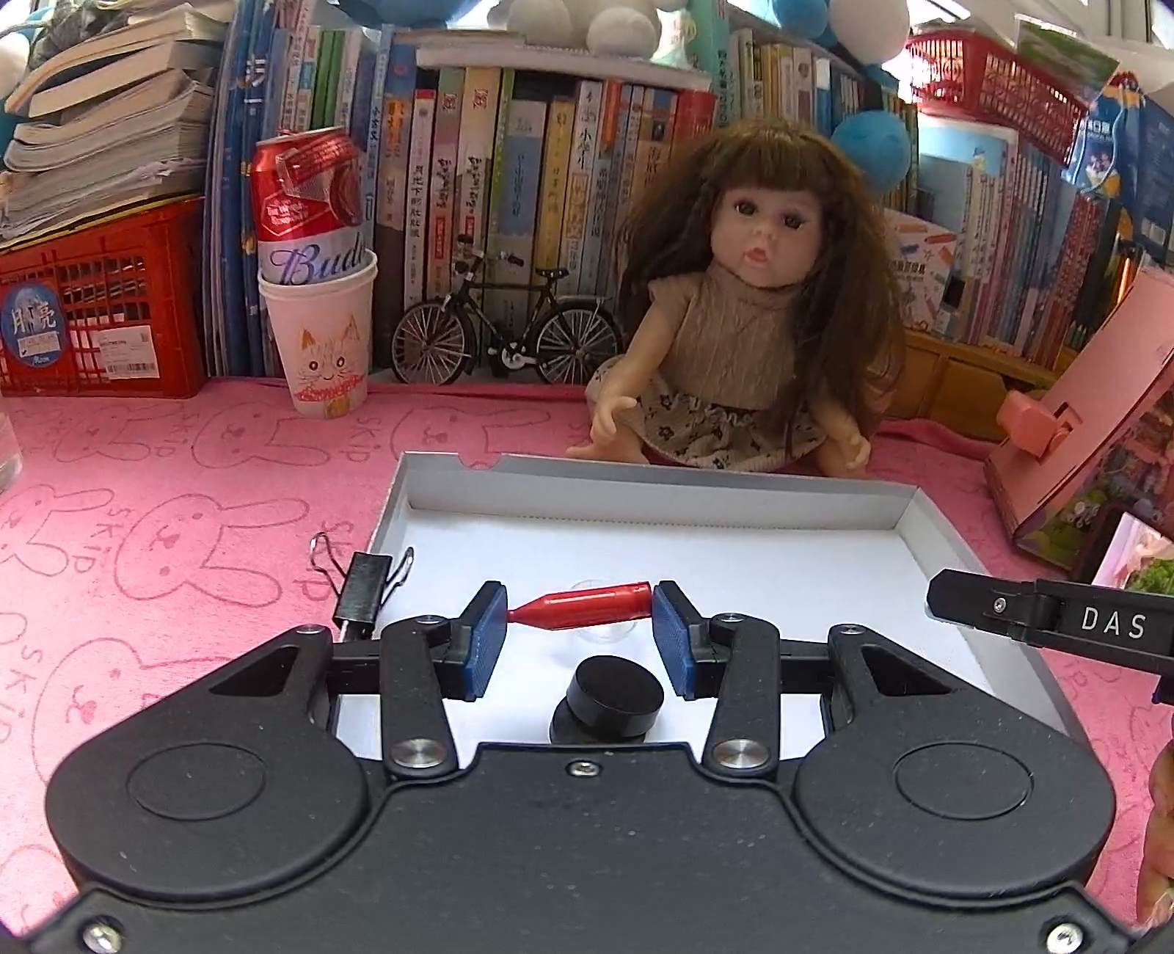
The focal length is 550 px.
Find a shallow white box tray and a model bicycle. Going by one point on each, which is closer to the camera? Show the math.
Shallow white box tray: pixel (808, 555), depth ≈ 28.2 cm
Model bicycle: pixel (569, 336), depth ≈ 39.7 cm
Comparison: 28.2 < 39.7
Closer to the camera: shallow white box tray
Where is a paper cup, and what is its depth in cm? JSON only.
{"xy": [320, 323], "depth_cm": 29.1}
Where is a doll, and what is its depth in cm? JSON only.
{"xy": [760, 296], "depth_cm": 30.7}
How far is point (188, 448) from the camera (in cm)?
28.5
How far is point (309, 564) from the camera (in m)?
0.230
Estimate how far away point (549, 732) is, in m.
0.177
